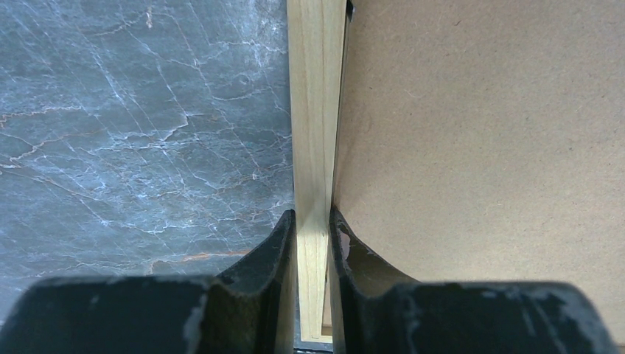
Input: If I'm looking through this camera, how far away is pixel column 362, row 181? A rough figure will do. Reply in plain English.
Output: Pixel column 362, row 181 sits about 13 centimetres away.
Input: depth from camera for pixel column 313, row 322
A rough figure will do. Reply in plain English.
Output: It's 22 centimetres away.
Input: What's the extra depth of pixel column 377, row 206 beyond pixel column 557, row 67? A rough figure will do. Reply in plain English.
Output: 5 centimetres more distance.
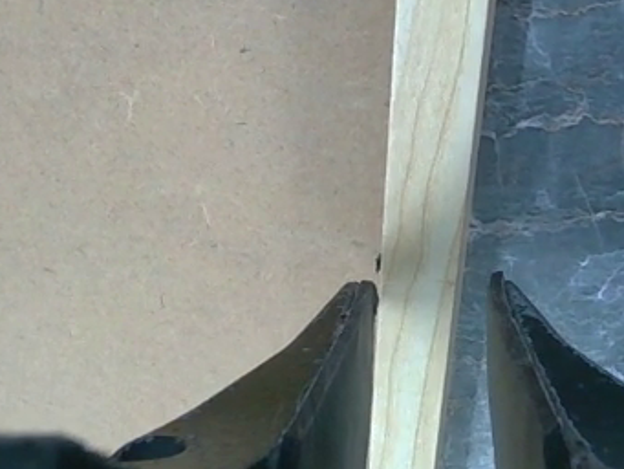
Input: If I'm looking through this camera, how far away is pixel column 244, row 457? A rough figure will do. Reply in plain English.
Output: Pixel column 244, row 457 sits about 7 centimetres away.
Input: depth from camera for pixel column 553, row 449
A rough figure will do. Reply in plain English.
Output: It's 7 centimetres away.
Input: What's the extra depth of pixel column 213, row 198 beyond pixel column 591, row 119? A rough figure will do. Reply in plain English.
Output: 3 centimetres more distance.
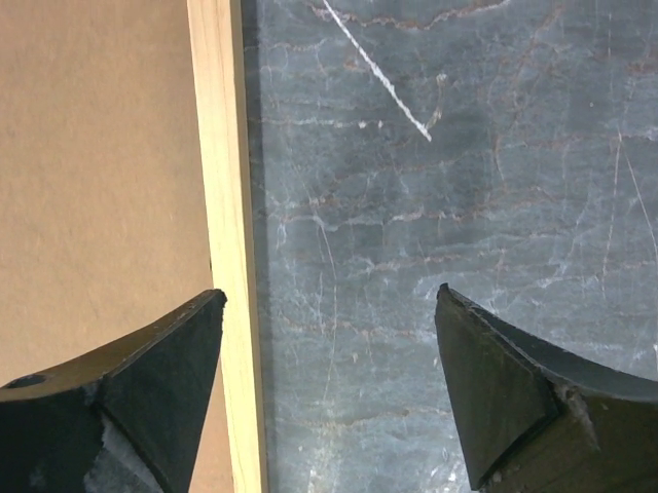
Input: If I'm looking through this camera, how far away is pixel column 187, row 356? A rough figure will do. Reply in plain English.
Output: Pixel column 187, row 356 sits about 11 centimetres away.
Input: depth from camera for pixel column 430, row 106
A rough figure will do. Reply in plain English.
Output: It's 18 centimetres away.
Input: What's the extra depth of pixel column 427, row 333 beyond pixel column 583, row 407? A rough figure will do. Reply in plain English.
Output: 15 centimetres more distance.
